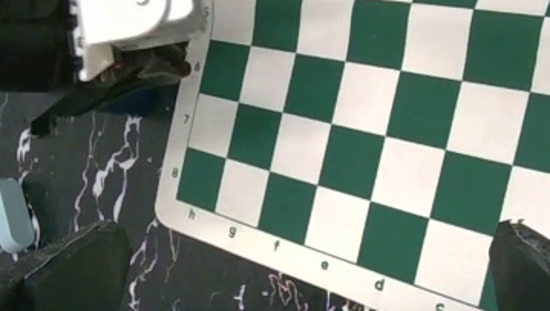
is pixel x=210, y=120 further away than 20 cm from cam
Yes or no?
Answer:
yes
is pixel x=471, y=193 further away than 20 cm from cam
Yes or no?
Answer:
yes
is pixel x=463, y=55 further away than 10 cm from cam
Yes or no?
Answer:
yes
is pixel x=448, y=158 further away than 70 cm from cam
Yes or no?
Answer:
no
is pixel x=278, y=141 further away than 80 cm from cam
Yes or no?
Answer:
no
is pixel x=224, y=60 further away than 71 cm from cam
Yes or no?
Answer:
no
